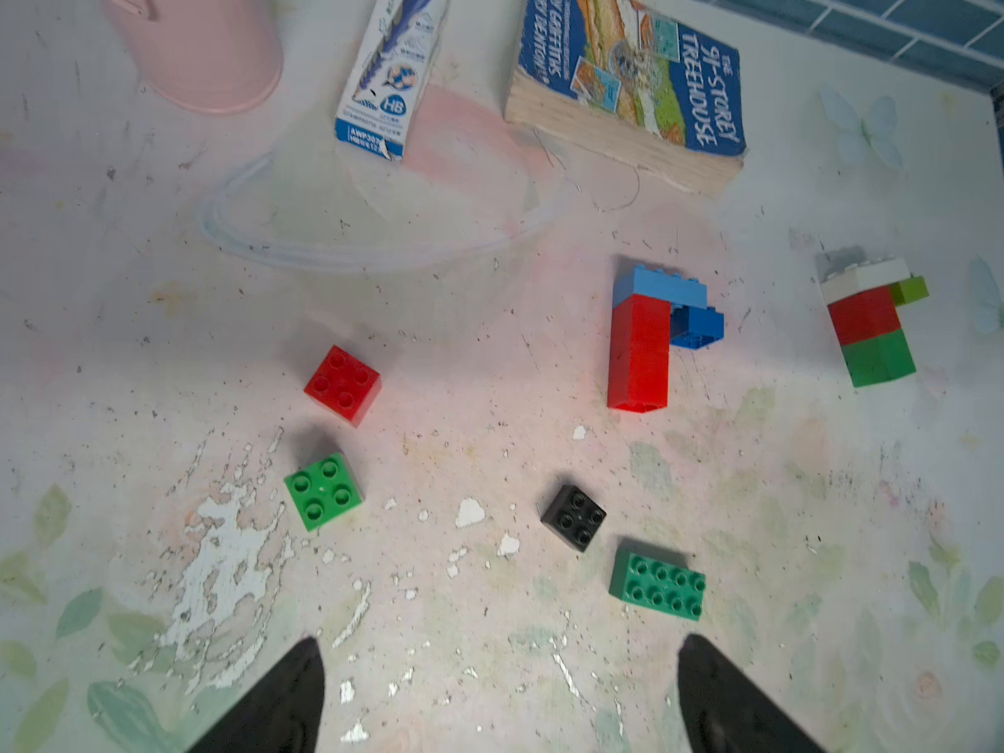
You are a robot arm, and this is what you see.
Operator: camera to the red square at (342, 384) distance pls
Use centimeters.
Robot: roughly 24.9 centimeters
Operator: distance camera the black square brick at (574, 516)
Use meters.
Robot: roughly 0.291 meters
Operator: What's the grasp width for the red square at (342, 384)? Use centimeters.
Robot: roughly 3.6 centimeters
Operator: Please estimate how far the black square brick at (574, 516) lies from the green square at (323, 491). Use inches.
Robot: roughly 6.4 inches
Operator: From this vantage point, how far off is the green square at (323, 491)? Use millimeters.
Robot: roughly 239 millimeters
